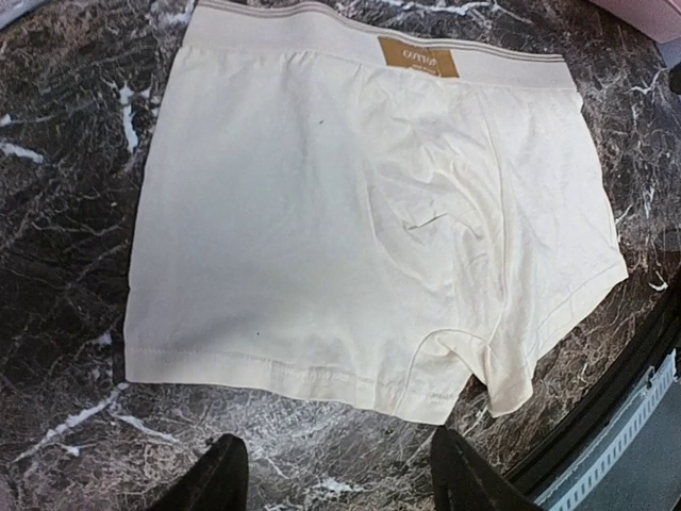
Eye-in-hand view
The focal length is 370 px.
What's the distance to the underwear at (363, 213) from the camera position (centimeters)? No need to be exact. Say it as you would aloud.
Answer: Nineteen centimetres
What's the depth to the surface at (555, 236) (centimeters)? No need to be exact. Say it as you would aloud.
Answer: Twenty-three centimetres
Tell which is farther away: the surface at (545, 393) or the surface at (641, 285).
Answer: The surface at (641, 285)
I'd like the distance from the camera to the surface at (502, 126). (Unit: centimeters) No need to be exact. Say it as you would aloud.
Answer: Twenty-two centimetres
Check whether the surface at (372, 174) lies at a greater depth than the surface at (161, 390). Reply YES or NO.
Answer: YES
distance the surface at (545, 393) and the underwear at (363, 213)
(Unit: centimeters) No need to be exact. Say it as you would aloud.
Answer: Twenty centimetres
